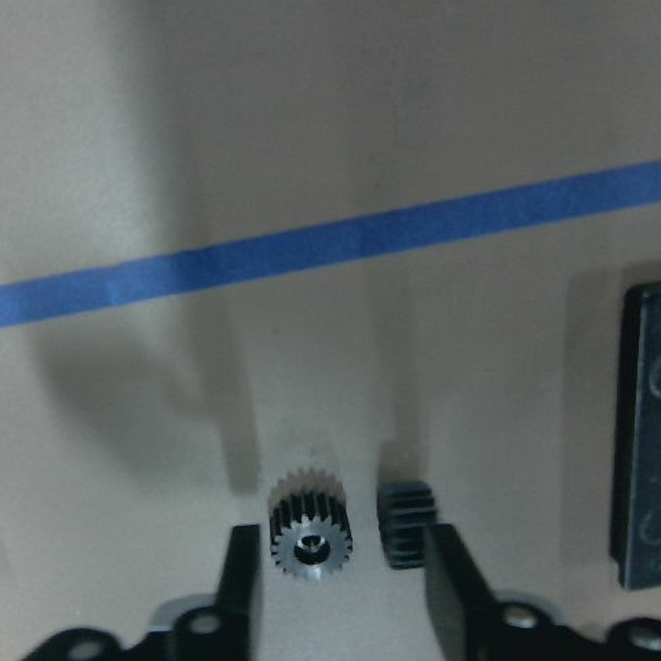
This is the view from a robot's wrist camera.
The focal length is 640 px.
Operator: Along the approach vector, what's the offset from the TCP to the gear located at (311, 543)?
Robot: about 0.8 cm
